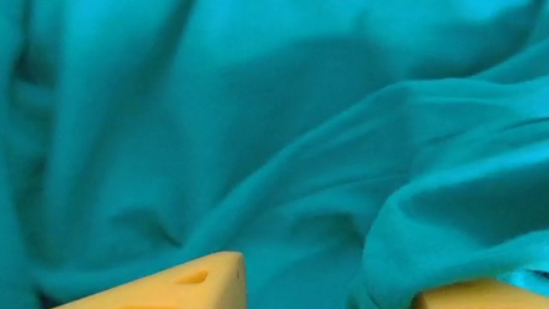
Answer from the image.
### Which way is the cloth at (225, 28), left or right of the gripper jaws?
left

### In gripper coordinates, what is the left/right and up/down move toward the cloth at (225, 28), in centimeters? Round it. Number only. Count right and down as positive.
(-3, -3)

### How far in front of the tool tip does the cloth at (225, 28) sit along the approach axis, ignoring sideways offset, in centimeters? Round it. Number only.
7

